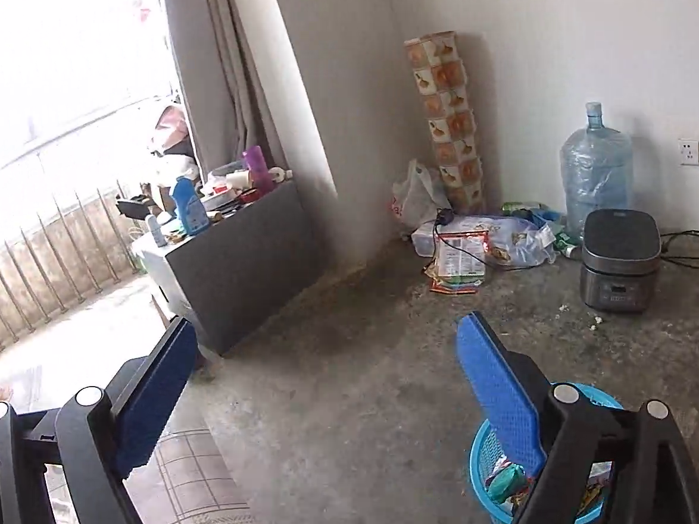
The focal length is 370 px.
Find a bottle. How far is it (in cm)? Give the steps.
Pixel: (190, 210)
Edge pixels: (176, 182), (200, 232)
Size in pixels = sqrt((200 - 176)**2 + (232 - 182)**2) = 55 px
True size ~ 17.2 cm
Depth = focal length * true size / size in pixels = 370 * 17.2 / 55 = 115.7 cm
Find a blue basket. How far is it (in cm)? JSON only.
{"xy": [484, 452], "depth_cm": 42.6}
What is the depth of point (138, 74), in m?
2.235
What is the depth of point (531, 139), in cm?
124.4
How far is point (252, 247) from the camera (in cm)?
123.5
